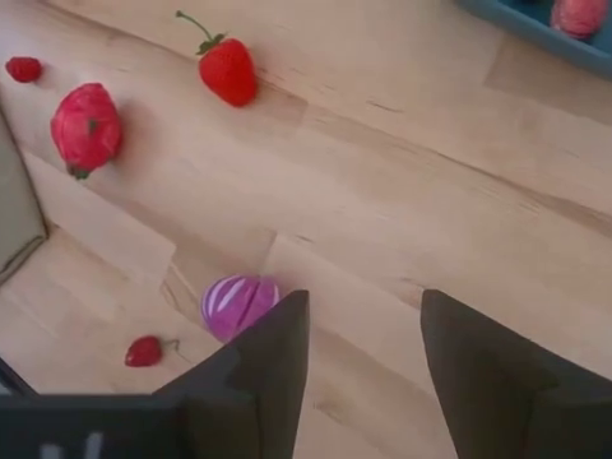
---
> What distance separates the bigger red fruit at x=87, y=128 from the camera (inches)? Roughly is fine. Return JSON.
{"answer_in": 12}
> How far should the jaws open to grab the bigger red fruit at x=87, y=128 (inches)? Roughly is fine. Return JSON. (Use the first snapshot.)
{"answer_in": 2}
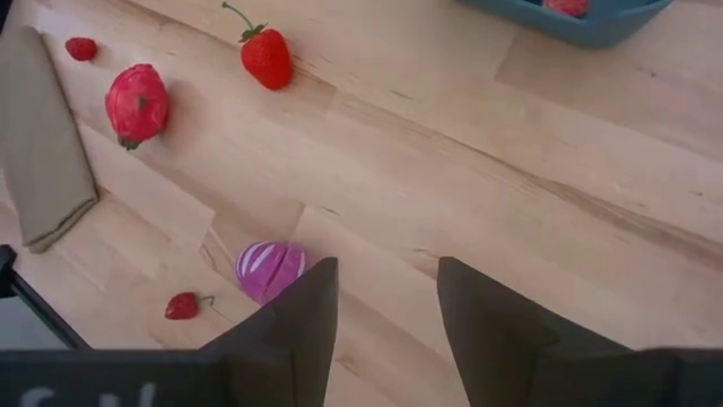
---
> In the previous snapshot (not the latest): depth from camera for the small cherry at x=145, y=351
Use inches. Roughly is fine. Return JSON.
{"answer_in": 12}
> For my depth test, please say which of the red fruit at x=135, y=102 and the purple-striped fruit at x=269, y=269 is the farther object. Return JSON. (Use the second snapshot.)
{"answer": "red fruit"}
